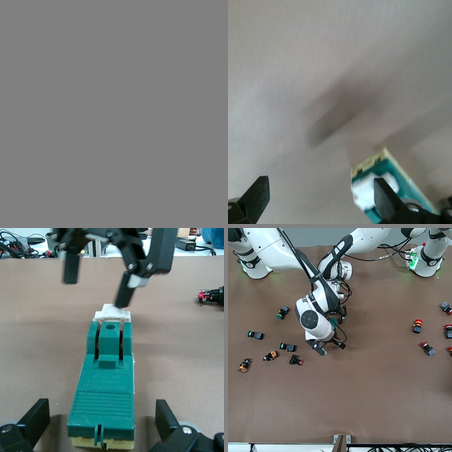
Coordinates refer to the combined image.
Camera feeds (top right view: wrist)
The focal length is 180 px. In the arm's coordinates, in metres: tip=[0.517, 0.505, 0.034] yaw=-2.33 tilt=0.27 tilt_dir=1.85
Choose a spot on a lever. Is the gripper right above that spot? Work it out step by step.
Lever: at (363, 192)
Where the gripper would land: (328, 156)
Gap right in the picture ≈ 0.038 m
Gap up in the picture ≈ -0.014 m
Picture right, in the arm's axes = (cos(yaw), sin(yaw)) = (cos(-2.33), sin(-2.33)) = (-0.688, -0.725)
Picture up, in the arm's axes = (-sin(yaw), cos(yaw)) = (0.725, -0.688)
Move = gap right · picture right + gap up · picture up = 0.038 · (-0.688, -0.725) + (-0.014) · (0.725, -0.688) = (-0.036, -0.018) m
New position = tip + move = (0.517, 0.505) + (-0.036, -0.018) = (0.481, 0.487) m
Length of the move = √((-0.036)² + (-0.018)²) = 0.040 m
Lined up (within 0.02 m)? 0.040 ≥ 0.02, so no
